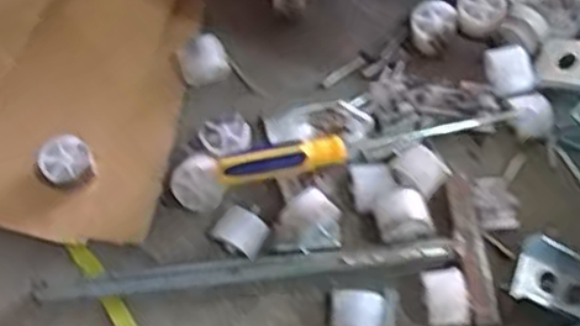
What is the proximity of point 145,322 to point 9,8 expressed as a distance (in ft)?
0.85

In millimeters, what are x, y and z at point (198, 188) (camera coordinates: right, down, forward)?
(-64, 17, 595)

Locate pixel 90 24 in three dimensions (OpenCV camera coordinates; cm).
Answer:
(-15.2, -10.6, 65.4)

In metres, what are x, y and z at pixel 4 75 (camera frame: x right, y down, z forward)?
(-0.208, -0.063, 0.627)

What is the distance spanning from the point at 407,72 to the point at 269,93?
0.11m

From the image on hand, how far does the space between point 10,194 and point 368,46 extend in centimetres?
28.7

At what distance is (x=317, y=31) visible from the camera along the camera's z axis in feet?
2.21

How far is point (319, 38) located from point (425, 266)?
20.3cm

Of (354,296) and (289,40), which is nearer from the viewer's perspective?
(354,296)

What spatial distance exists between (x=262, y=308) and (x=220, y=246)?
2.09 inches

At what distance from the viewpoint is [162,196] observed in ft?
2.02

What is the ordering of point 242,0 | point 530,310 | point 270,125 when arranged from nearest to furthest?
point 530,310
point 270,125
point 242,0

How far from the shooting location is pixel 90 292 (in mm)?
581

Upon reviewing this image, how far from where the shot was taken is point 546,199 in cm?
60.6

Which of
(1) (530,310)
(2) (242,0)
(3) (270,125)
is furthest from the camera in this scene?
(2) (242,0)

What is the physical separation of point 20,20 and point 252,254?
25.2 cm

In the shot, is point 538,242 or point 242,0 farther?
point 242,0

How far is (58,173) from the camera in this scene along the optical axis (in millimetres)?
590

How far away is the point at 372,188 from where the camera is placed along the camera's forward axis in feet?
1.99

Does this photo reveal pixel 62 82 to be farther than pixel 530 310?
Yes

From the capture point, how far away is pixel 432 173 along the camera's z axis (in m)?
0.59

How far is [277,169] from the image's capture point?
1.949ft

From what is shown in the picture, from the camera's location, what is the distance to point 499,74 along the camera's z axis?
627mm
